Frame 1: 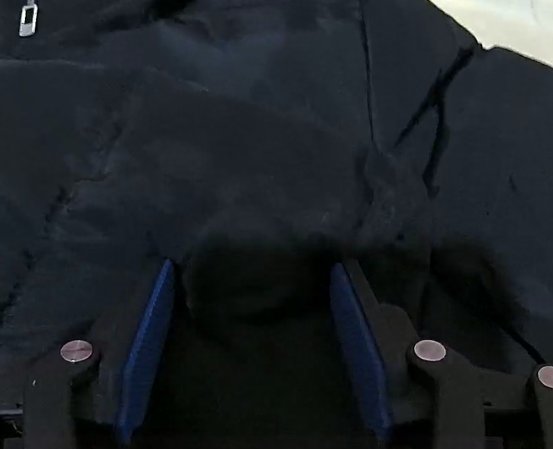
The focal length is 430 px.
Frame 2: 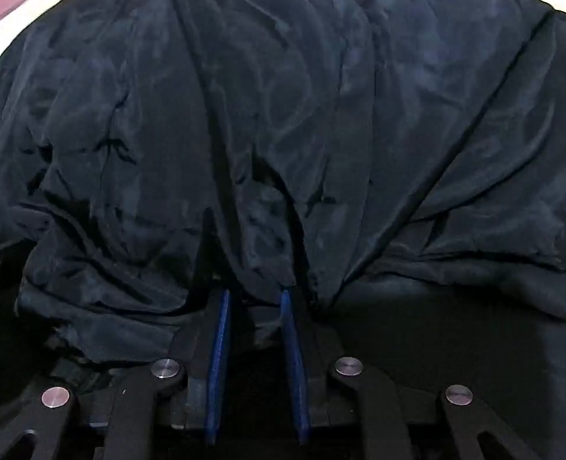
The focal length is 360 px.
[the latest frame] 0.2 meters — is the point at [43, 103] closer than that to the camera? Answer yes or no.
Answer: yes
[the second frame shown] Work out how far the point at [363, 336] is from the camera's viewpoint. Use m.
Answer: ~0.117 meters
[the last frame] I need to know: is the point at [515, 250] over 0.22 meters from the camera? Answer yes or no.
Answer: no
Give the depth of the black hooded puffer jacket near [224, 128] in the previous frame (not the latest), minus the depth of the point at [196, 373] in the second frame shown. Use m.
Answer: 0.055 meters
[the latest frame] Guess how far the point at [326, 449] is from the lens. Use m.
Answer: ~0.067 meters
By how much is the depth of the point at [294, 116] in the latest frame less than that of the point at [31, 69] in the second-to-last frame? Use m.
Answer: 0.032 meters
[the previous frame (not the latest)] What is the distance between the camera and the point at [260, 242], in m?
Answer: ~0.113 meters
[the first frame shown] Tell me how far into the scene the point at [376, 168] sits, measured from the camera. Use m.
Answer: ~0.127 meters
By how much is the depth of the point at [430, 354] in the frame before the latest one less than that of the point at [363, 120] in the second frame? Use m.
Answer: 0.038 meters
